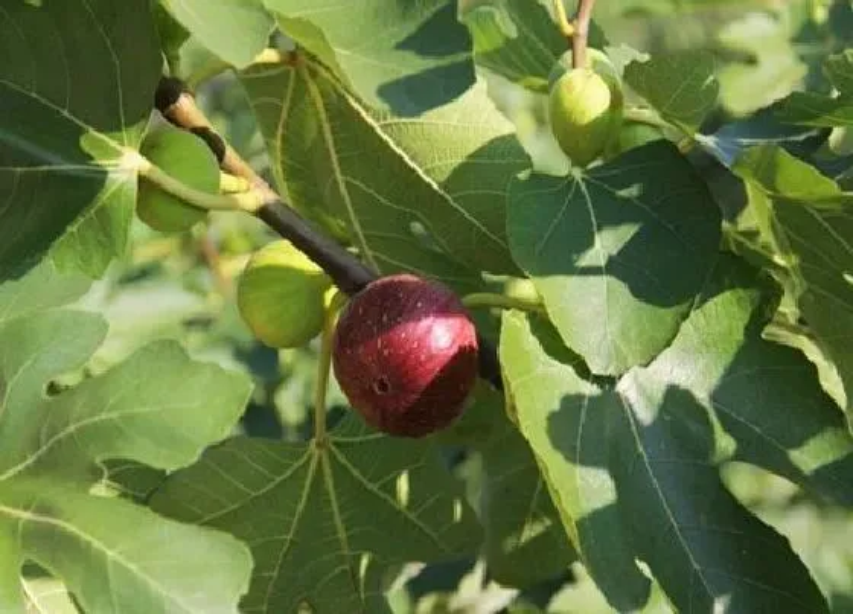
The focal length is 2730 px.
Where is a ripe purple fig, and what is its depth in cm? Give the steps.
Location: (405, 355)
Edge pixels: (395, 276), (418, 436)
Apparent span = √((418 − 395)² + (436 − 276)²) = 162 px
True span ≈ 4.8 cm
Distance = focal length × true span / apparent span = 2730 × 4.8 / 162 = 80.9 cm
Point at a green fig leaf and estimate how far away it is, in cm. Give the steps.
Location: (681, 453)
Edge pixels: (504, 316), (824, 602)
Apparent span = √((824 − 504)² + (602 − 316)²) = 429 px
True span ≈ 12.9 cm
Distance = focal length × true span / apparent span = 2730 × 12.9 / 429 = 82.1 cm
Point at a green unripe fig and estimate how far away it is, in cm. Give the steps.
Location: (282, 296)
Edge pixels: (274, 241), (291, 346)
Apparent span = √((291 − 274)² + (346 − 241)²) = 106 px
True span ≈ 3.3 cm
Distance = focal length × true span / apparent span = 2730 × 3.3 / 106 = 85.0 cm
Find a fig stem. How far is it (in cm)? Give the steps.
Location: (288, 217)
Edge pixels: (157, 92), (501, 387)
Apparent span = √((501 − 157)² + (387 − 92)²) = 453 px
True span ≈ 14.0 cm
Distance = focal length × true span / apparent span = 2730 × 14.0 / 453 = 84.4 cm
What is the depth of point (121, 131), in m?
0.808
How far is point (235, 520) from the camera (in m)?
0.872
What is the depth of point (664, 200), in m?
0.815
